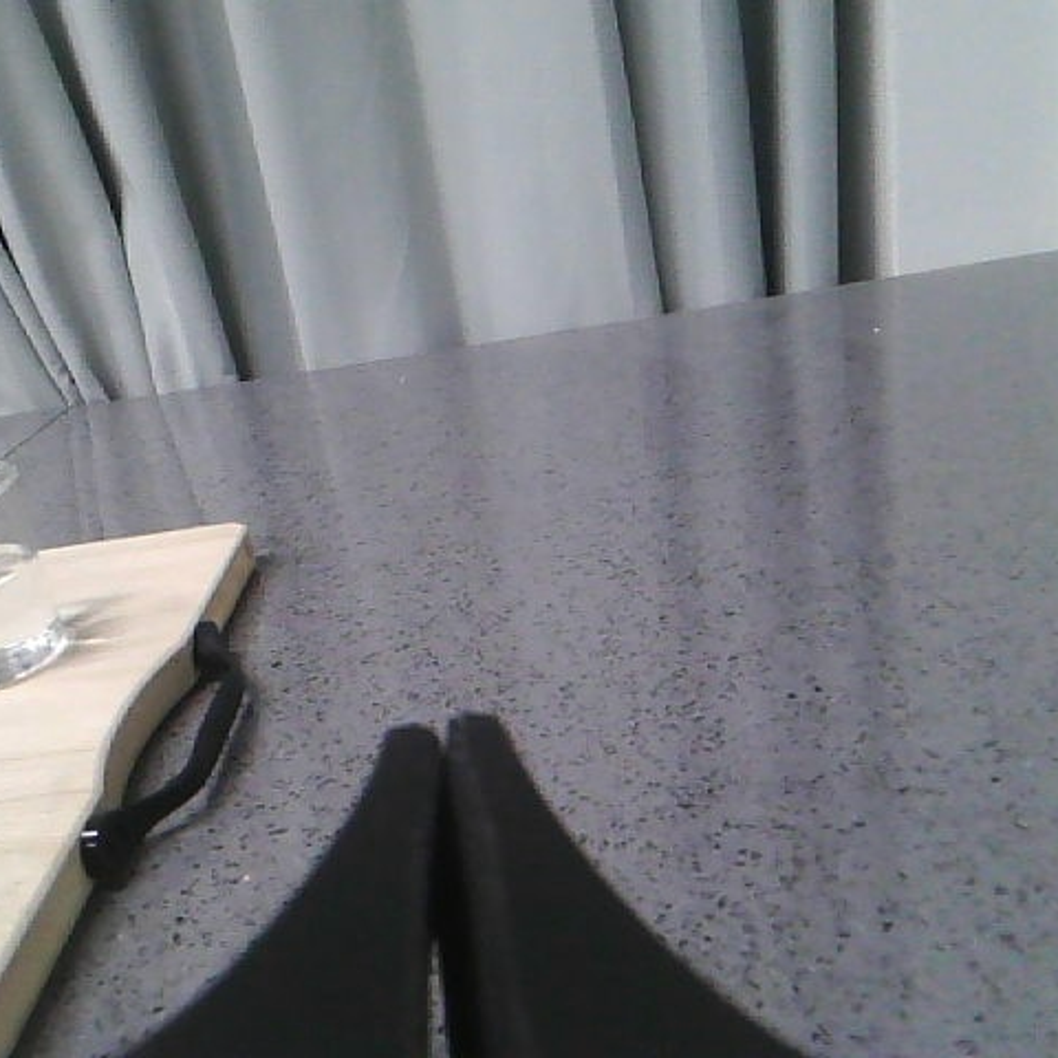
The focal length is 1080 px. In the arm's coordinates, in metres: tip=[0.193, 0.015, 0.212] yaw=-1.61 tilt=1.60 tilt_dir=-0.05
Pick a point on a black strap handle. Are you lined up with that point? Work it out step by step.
Black strap handle: pixel (109, 843)
Spot straight below the gripper: below the image
Gap right in the image ≈ -0.097 m
Gap up in the image ≈ 0.118 m
Image right, in the arm's axes = (cos(yaw), sin(yaw)) = (cos(-1.61), sin(-1.61)) = (-0.039, -0.999)
Image up, in the arm's axes = (-sin(yaw), cos(yaw)) = (0.999, -0.039)
Move = gap right · image right + gap up · image up = -0.097 · (-0.039, -0.999) + 0.118 · (0.999, -0.039) = (0.122, 0.092) m
Target = tip + move = (0.193, 0.015) + (0.122, 0.092) = (0.315, 0.107) m
Length of the move = √(0.122² + 0.092²) = 0.153 m
Lined up (within 0.02 m)? 0.153 ≥ 0.02, so no
